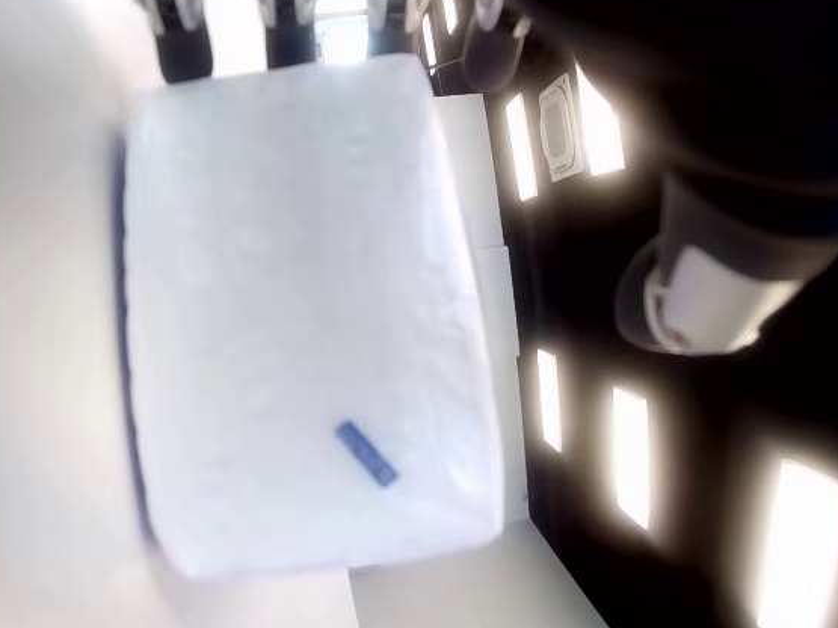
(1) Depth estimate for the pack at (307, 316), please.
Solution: 111 mm
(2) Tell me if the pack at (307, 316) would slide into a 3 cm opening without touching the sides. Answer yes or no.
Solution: No
